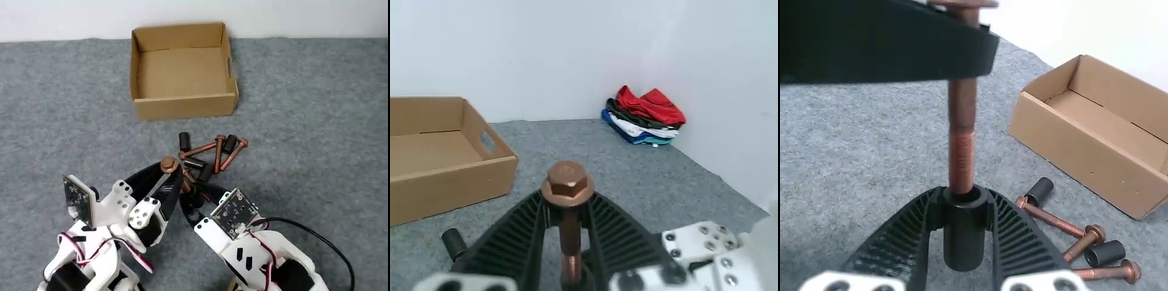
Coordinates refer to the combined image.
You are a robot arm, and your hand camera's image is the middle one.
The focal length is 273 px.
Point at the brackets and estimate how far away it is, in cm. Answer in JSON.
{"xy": [687, 244], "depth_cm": 14.8}
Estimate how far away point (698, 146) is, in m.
0.716
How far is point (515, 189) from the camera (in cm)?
41.9
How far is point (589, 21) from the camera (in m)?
0.590
